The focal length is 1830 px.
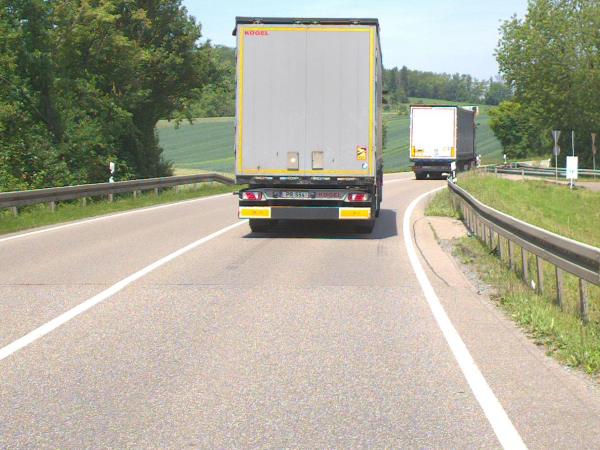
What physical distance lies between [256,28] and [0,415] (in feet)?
70.7

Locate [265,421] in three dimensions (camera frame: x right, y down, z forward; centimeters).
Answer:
(-19, 112, 1052)

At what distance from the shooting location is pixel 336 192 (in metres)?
32.3

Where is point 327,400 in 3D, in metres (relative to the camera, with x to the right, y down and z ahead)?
(0.17, 1.09, 11.50)

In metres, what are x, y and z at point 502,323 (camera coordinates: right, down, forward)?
(1.87, 0.91, 16.92)

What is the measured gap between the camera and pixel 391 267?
2479 centimetres

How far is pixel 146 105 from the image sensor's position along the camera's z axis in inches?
2698

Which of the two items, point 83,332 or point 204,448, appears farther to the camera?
point 83,332

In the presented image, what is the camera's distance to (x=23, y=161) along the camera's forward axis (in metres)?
54.3

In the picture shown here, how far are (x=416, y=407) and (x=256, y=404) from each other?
0.98 meters

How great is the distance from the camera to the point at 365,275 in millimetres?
23107

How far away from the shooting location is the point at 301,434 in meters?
10.1

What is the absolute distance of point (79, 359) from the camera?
13.8 metres

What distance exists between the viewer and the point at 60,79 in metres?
58.6

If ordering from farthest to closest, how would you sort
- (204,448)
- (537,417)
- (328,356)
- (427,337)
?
(427,337), (328,356), (537,417), (204,448)

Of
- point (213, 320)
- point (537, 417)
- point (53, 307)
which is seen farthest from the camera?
point (53, 307)

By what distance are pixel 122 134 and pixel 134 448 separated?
5353 centimetres

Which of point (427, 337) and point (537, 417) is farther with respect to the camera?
point (427, 337)

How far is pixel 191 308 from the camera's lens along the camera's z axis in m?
18.3

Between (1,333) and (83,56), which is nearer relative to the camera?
(1,333)

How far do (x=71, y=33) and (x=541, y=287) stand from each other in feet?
156

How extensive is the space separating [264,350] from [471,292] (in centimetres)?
656

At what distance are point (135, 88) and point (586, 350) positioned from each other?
55.9 m
